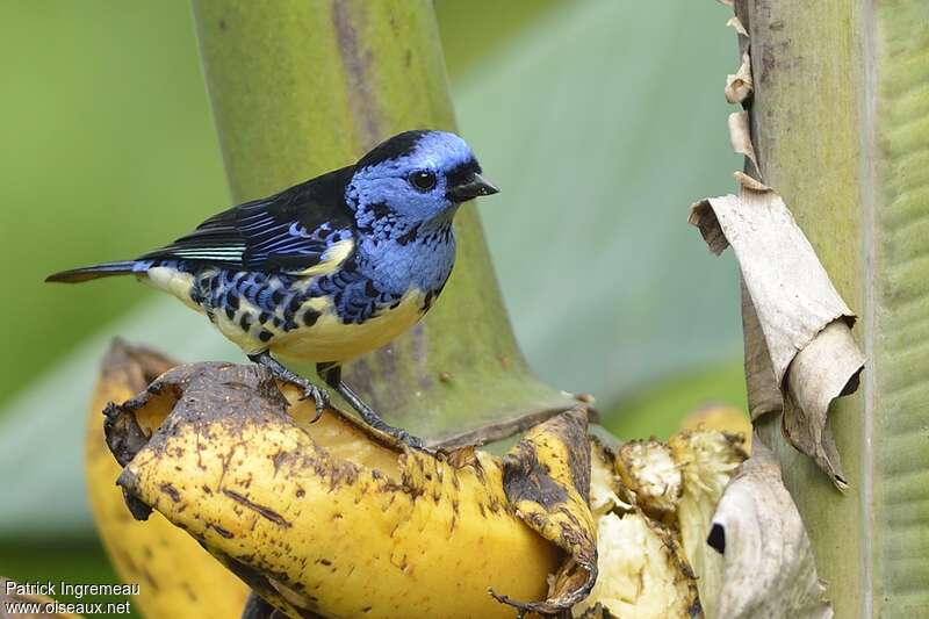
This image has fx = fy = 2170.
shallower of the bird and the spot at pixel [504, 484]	The spot at pixel [504, 484].
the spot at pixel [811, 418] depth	0.518m.
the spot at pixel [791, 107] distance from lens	0.545m.
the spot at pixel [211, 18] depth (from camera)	0.604m.
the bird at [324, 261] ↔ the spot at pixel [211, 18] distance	0.111m.
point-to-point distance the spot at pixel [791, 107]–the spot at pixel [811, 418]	0.081m.
